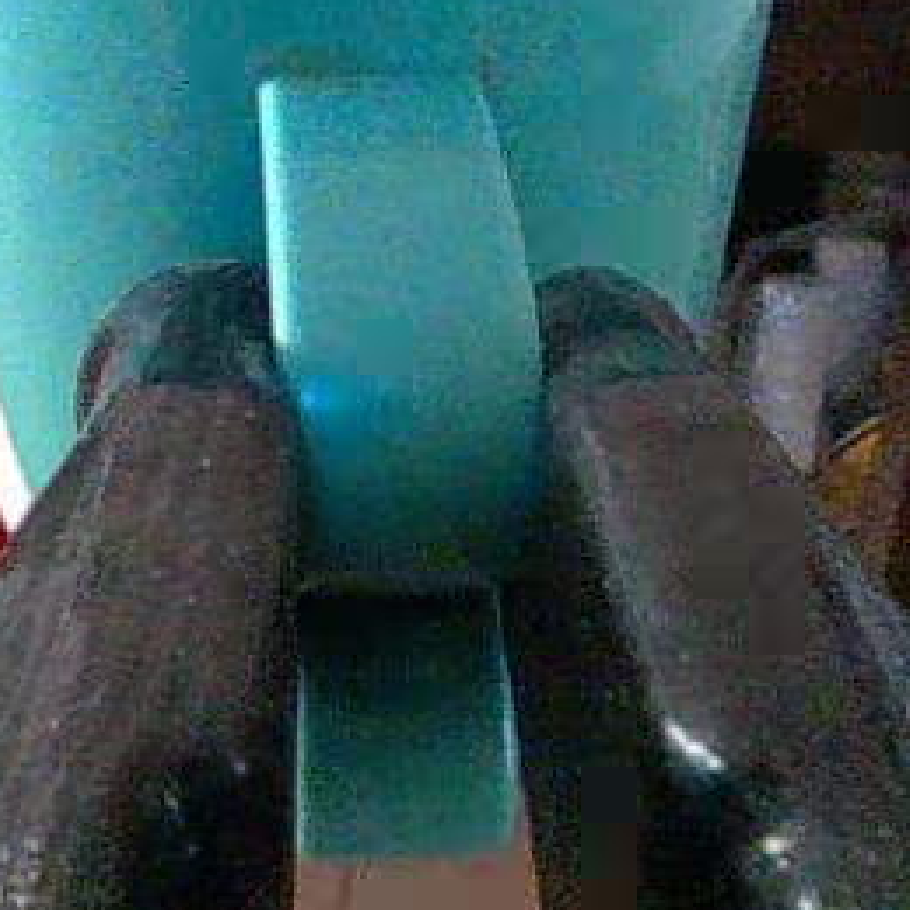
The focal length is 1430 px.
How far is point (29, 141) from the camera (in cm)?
10.9
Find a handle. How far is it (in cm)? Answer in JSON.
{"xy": [397, 243], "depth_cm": 8.2}
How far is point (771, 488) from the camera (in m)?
0.070
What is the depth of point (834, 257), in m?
1.068
